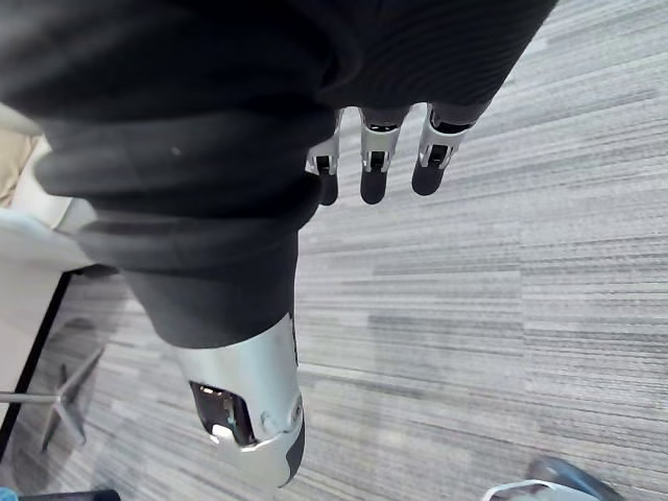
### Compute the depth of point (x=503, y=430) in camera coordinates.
21.0 in.

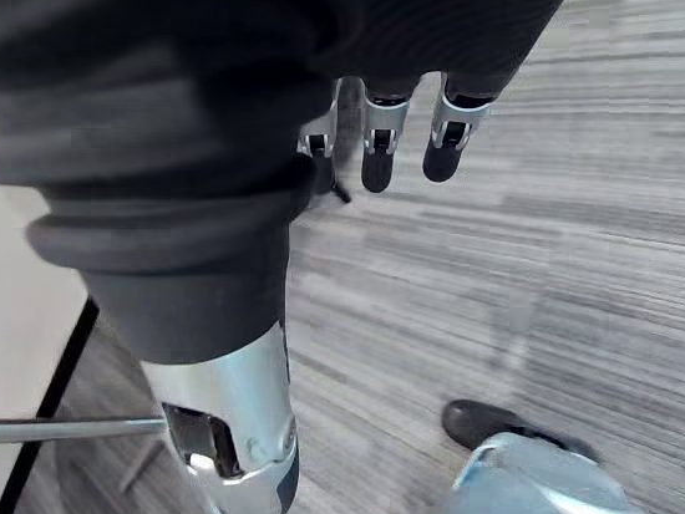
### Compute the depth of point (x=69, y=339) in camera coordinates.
41.7 in.

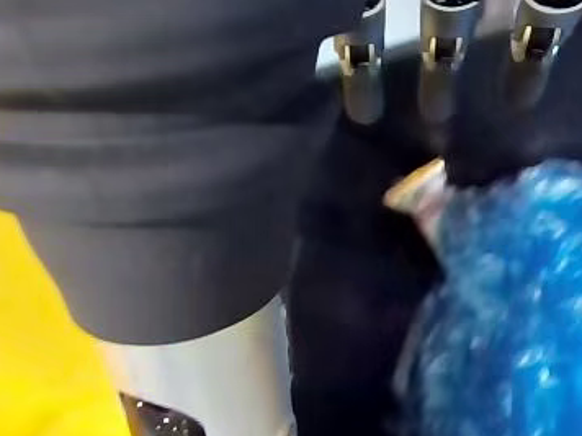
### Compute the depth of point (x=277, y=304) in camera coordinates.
2.9 in.

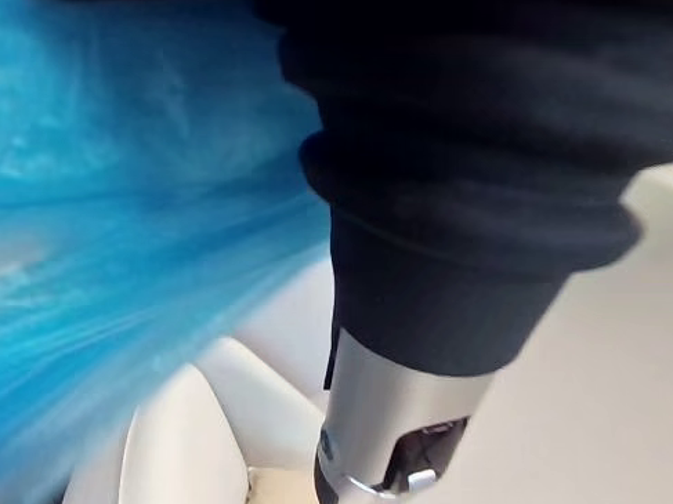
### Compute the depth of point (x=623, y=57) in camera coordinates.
5.7 in.

